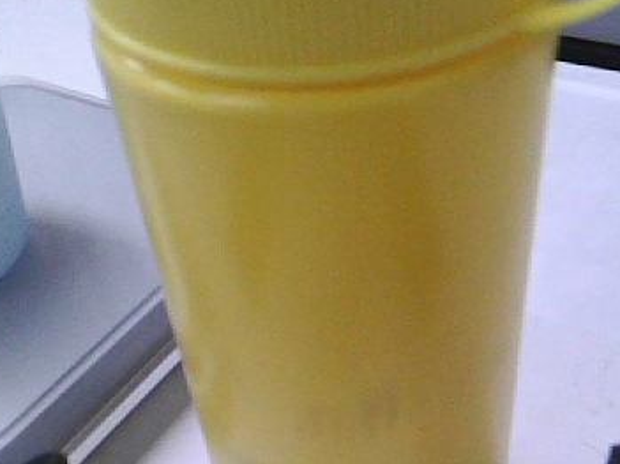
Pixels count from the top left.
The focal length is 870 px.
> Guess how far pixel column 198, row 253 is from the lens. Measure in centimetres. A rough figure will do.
12 cm
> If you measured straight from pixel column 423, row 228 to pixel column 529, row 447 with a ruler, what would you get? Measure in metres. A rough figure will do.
0.14 m
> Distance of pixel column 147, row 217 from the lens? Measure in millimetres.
132 mm
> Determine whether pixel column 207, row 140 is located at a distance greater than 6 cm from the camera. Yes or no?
Yes
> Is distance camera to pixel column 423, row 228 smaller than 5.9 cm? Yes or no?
No
